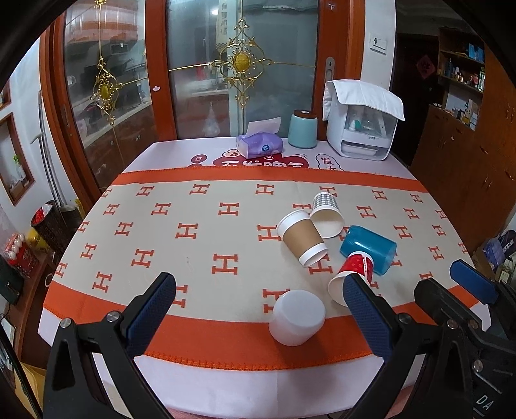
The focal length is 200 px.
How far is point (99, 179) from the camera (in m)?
1.015
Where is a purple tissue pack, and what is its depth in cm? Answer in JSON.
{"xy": [260, 144], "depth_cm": 62.2}
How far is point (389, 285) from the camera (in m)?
0.307
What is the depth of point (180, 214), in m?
0.442
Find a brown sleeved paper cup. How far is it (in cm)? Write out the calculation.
Location: (296, 228)
Edges: (287, 247), (316, 229)
Span in the image = sqrt((316 - 287)^2 + (247 - 229)^2) = 34 px
Actual span ≈ 5.8 cm
Distance = focal length * actual span / span in the image = 200 * 5.8 / 34 = 34.1 cm
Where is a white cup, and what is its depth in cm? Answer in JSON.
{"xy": [298, 317], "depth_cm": 19.7}
